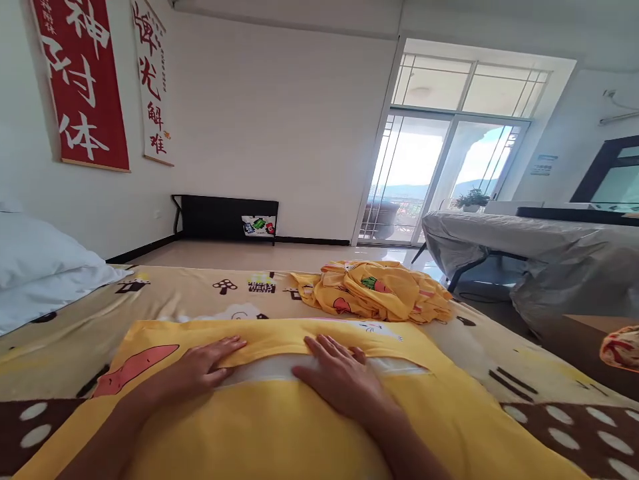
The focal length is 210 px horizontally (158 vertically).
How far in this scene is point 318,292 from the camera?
70.1 centimetres

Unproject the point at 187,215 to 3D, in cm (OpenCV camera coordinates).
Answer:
(-166.1, -40.9, 236.2)

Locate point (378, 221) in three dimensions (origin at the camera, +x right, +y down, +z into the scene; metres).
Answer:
(0.832, -0.372, 3.230)

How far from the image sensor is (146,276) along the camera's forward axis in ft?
2.28

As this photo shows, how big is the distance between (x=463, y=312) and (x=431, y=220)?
3.543 ft

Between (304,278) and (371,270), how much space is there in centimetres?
25.8

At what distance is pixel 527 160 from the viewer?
133.70 inches

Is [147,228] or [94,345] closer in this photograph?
[94,345]

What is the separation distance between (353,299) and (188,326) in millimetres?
469

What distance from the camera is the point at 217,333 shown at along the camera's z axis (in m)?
0.40

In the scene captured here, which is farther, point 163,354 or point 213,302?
point 213,302

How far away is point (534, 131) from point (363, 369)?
4411 millimetres

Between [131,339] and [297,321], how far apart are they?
352mm

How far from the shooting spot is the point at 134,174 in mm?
1436

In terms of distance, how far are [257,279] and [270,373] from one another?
54.8cm

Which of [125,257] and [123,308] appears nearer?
[123,308]

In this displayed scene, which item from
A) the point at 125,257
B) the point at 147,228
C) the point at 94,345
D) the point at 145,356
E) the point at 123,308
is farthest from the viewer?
the point at 147,228

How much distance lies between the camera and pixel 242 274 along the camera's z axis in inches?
33.12

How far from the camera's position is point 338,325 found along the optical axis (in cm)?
43.8

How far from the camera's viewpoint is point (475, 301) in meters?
1.87

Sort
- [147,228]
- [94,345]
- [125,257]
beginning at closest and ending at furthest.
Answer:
[94,345] → [125,257] → [147,228]

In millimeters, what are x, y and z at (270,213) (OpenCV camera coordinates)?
(-584, -422, 2366)

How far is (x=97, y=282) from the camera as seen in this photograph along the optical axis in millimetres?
587
